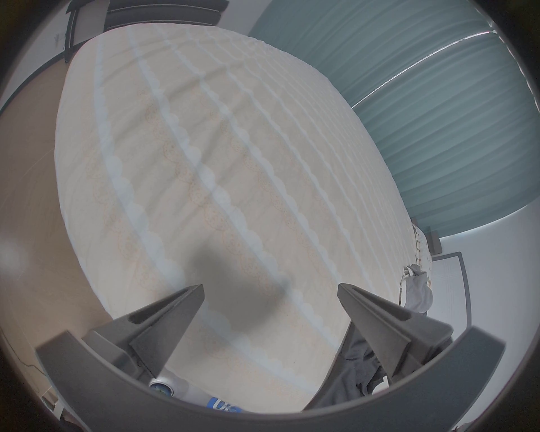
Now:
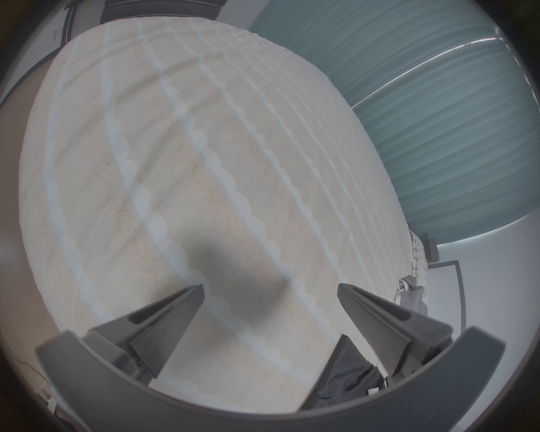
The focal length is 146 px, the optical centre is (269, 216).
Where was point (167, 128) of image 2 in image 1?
[217, 125]
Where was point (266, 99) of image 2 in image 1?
[283, 104]
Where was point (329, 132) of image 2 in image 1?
[335, 132]
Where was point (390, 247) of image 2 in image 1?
[393, 235]
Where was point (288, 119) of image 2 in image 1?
[302, 121]
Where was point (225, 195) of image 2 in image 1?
[266, 178]
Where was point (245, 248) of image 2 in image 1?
[284, 218]
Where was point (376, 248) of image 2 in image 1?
[380, 233]
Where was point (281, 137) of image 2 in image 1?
[299, 136]
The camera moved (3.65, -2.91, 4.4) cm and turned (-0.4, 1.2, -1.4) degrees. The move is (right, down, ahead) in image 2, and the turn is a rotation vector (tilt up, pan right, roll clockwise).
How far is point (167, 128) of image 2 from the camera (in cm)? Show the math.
Match in image 1: (217, 125)
Lens distortion: too large to triangulate
Depth: about 11.5 cm
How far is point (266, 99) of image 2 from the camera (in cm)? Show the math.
Match in image 1: (283, 104)
Lens distortion: too large to triangulate
Depth: about 21.6 cm
